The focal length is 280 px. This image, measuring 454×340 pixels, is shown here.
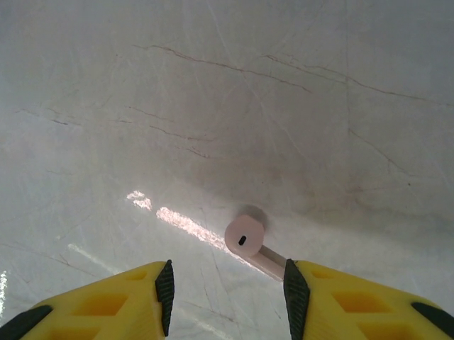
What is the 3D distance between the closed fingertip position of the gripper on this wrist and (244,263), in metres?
0.034

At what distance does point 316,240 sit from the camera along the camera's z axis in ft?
0.370

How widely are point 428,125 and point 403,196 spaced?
26 millimetres

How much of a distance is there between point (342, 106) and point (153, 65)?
0.075m

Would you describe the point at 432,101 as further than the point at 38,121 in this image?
No

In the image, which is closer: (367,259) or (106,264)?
(367,259)

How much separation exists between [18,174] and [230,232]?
4.81 inches

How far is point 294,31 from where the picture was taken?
9.6 cm

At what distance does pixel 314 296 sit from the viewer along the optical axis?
0.215ft

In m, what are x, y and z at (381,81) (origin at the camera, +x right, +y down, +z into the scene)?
(0.053, -0.030, 0.093)

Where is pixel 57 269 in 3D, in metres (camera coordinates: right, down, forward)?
(-0.096, 0.057, 0.159)

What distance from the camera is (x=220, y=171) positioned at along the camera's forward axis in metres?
0.117

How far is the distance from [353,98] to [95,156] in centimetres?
11.4

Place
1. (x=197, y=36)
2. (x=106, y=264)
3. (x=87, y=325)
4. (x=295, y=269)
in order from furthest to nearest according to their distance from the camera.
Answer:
(x=106, y=264) → (x=197, y=36) → (x=295, y=269) → (x=87, y=325)

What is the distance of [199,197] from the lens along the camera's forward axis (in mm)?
123

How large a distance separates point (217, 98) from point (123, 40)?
0.153ft

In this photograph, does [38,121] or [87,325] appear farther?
[38,121]

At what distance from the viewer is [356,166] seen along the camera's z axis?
0.334ft

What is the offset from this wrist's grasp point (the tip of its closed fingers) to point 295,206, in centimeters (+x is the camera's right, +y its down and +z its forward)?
(2.7, -2.1, 1.9)

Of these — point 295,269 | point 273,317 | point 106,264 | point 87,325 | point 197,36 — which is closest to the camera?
point 87,325

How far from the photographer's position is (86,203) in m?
0.141

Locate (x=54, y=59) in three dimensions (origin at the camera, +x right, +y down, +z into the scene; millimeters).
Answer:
(-77, -51, 126)

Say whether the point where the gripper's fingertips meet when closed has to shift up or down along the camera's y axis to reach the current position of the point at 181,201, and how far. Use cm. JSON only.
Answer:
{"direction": "up", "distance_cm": 2.1}

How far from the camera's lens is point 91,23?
11.7 cm

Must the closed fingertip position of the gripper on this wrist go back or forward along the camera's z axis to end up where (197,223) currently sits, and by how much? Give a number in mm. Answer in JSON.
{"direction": "forward", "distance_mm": 33}

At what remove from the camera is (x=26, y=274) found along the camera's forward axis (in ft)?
0.552
